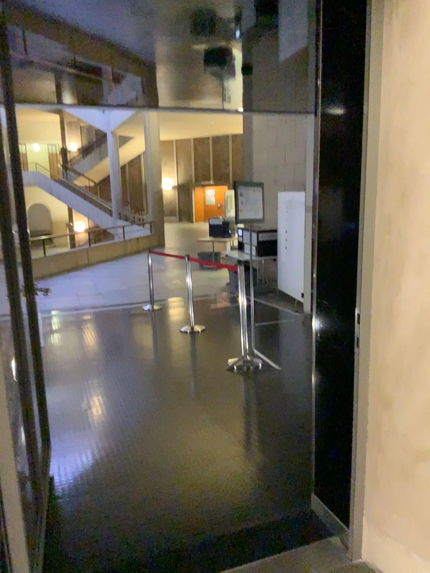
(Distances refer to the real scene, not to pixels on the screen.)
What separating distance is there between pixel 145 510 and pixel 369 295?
5.16 feet

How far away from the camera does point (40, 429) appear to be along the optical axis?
2324 millimetres

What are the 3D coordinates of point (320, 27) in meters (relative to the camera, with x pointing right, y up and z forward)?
(0.43, 1.02, 1.91)

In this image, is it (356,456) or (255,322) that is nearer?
(356,456)

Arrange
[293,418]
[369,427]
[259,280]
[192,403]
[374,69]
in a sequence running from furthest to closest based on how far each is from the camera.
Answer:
[259,280] > [192,403] > [293,418] > [369,427] > [374,69]

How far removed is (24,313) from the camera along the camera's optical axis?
7.27 ft

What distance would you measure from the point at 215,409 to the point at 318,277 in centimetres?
181

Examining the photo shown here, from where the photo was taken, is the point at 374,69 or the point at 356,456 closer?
the point at 374,69

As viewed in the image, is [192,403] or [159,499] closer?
[159,499]

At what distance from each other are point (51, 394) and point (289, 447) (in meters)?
1.52

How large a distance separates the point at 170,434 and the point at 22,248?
1.69 meters

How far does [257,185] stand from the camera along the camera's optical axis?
15.0 feet

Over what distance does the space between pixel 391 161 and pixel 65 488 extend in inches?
90.3

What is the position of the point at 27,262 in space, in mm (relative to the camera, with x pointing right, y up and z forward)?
(-861, 84, 2182)

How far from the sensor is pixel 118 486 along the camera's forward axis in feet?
8.57

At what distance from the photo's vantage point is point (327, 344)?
2.16m

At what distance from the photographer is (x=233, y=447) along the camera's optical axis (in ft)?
9.84

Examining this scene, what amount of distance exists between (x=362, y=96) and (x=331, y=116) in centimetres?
25

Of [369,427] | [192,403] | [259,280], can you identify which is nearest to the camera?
[369,427]

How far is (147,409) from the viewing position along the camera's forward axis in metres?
3.57

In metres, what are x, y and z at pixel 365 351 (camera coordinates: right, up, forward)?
(0.59, -0.28, 1.84)

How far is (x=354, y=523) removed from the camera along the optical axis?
2049 millimetres

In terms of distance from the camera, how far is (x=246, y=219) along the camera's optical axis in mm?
4625
